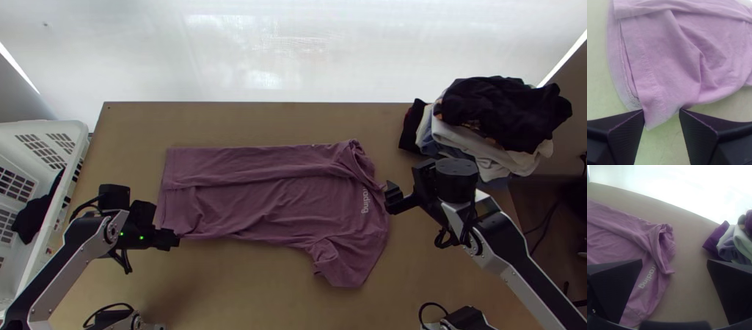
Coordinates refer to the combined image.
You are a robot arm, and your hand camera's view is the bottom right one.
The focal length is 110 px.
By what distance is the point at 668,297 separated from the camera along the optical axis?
25.5 cm

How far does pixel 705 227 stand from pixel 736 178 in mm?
316

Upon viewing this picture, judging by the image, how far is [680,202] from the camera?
0.597 m

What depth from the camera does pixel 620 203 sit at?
16.82 inches

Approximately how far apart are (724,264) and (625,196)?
0.546 meters

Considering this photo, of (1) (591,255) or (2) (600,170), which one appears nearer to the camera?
(1) (591,255)

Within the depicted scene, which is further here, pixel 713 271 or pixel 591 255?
pixel 591 255

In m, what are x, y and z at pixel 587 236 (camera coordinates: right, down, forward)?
(-0.312, -0.031, 0.305)

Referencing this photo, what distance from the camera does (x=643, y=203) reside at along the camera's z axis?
1.451ft

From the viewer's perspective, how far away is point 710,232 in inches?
15.96

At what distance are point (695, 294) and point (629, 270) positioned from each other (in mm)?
239

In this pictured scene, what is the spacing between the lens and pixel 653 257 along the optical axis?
0.298 m

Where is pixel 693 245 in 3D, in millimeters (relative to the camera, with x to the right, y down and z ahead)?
(82, -8, 357)

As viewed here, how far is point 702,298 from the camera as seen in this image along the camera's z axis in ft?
0.854

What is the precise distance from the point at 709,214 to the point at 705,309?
20.39 inches

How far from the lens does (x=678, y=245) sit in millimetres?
346

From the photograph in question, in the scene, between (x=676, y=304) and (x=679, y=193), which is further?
(x=679, y=193)

